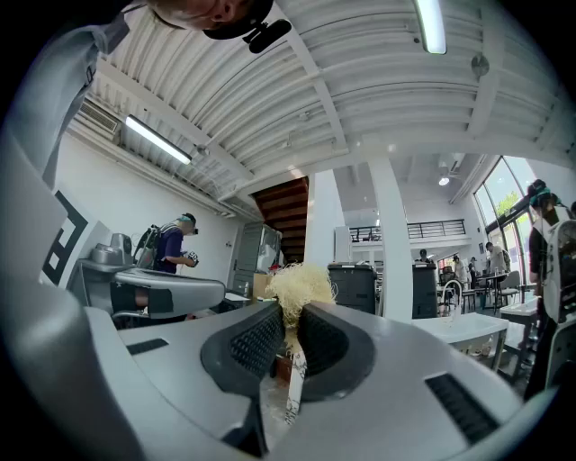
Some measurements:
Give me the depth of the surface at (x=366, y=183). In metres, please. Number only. 3.409
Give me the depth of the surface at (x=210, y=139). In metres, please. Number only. 1.744
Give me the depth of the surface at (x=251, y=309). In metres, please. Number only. 0.086
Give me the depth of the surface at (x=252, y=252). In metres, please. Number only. 2.259
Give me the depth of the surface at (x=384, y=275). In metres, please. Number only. 1.034
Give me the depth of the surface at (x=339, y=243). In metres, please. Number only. 2.721
